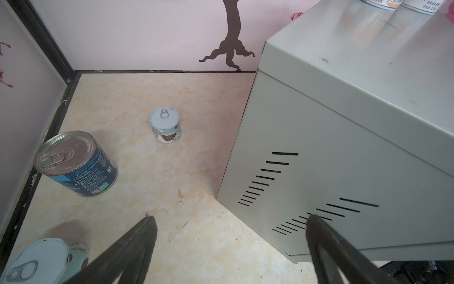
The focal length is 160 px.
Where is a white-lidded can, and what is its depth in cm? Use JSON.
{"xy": [164, 118], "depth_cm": 42.1}
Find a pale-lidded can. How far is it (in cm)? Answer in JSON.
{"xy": [71, 159], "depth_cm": 27.9}
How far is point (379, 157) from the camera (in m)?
0.112
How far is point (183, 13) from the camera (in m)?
0.540
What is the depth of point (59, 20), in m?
0.464
